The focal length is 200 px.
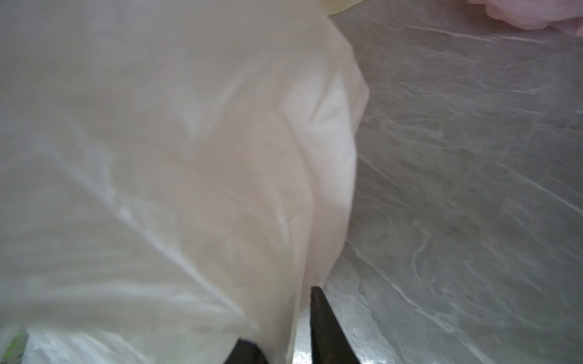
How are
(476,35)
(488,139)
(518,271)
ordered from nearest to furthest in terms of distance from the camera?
1. (518,271)
2. (488,139)
3. (476,35)

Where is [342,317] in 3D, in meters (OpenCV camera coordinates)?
(0.049, 0.118, 0.190)

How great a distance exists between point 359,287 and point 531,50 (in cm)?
25.7

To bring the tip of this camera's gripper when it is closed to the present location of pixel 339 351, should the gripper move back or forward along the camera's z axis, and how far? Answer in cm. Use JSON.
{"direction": "back", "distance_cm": 3.5}

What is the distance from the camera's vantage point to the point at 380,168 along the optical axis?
0.206m

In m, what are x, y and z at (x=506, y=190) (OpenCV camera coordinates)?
(0.183, 0.007, 0.172)

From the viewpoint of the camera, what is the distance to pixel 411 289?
178 millimetres

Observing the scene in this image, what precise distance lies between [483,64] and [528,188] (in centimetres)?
11.4

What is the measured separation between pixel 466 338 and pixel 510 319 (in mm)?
34

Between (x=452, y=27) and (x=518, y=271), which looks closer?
(x=518, y=271)

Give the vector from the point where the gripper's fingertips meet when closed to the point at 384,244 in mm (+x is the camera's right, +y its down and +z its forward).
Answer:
(88, 4, 96)

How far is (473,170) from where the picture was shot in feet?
0.596

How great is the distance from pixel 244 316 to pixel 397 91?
258mm

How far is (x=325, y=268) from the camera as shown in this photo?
20.2cm

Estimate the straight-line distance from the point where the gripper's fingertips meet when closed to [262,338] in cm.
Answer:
3.1

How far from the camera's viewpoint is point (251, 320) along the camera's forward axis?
0.603 ft

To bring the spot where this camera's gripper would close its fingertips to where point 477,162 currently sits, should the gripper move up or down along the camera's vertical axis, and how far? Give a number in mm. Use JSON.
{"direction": "up", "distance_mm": 67}

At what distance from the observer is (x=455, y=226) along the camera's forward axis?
0.583ft

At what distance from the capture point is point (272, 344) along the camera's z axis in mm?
96

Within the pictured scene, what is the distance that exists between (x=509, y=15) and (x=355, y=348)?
0.277 metres

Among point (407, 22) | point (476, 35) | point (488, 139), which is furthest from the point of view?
point (407, 22)

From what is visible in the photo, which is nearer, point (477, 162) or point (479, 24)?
point (477, 162)

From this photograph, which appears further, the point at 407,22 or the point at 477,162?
the point at 407,22

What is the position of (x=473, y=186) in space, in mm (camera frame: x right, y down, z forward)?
(162, 4, 179)

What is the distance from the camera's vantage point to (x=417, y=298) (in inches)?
6.89

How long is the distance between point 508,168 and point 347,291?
172 millimetres

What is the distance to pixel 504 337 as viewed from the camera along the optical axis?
0.154 meters
